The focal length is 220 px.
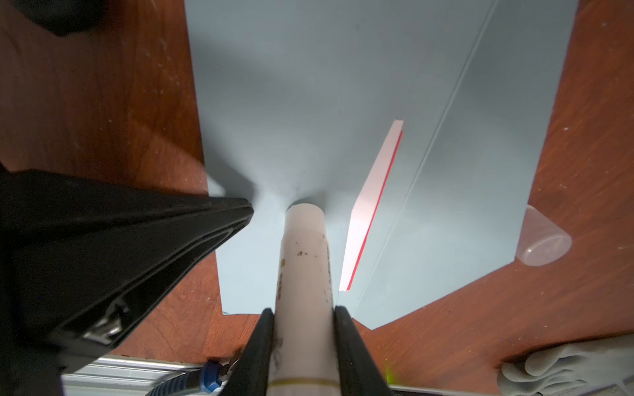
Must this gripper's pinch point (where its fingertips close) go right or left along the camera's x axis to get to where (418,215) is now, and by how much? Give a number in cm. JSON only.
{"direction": "right", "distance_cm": 7.2}

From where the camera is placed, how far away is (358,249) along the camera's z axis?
5.93 inches

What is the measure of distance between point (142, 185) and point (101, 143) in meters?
0.025

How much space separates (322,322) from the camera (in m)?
0.080

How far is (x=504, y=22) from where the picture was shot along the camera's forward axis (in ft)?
0.280

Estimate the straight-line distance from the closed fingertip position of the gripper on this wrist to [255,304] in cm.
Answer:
10.0

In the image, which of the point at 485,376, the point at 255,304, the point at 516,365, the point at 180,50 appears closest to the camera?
the point at 180,50

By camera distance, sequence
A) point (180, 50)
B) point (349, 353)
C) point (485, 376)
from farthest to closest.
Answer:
1. point (485, 376)
2. point (180, 50)
3. point (349, 353)

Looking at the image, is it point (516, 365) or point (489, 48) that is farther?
point (516, 365)

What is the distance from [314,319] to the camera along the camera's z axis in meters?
0.080

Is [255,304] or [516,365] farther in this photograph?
[516,365]

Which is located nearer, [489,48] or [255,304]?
[489,48]

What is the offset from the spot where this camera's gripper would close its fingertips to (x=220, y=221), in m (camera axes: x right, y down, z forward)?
(-0.037, -0.038, 0.007)

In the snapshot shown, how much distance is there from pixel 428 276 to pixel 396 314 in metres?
0.054

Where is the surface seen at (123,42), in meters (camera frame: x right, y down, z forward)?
(-0.068, -0.053, 0.084)

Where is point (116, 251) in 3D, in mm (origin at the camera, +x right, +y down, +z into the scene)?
(-58, 17, 69)

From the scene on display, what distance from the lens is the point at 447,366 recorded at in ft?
0.916

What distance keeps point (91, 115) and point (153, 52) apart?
0.041 meters

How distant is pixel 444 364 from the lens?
0.275 meters

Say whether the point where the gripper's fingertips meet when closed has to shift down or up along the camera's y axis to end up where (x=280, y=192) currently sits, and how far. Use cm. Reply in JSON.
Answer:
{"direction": "up", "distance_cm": 5.1}

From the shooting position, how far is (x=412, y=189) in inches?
4.93

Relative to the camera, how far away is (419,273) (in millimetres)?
168

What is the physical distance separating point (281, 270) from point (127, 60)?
0.331 feet

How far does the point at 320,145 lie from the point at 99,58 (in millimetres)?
94

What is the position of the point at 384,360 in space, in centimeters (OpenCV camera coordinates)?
(9.4, 18.2, 25.9)

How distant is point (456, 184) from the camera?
0.125m

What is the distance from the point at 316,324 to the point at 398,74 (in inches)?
3.84
